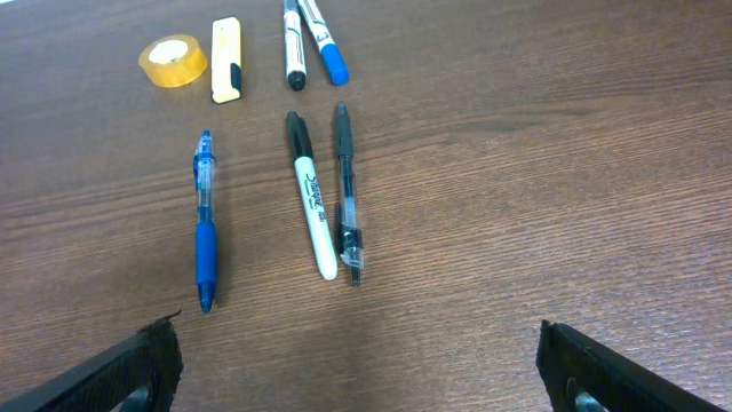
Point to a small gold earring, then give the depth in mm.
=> I can't answer that: there isn't a small gold earring in the photo.
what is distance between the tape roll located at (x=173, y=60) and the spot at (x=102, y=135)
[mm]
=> 88 millimetres
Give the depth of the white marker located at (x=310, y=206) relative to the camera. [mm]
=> 225 millimetres
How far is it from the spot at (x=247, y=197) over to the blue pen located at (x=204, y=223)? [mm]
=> 34 millimetres
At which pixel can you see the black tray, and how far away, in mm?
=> I can't tell, because I don't see any black tray.
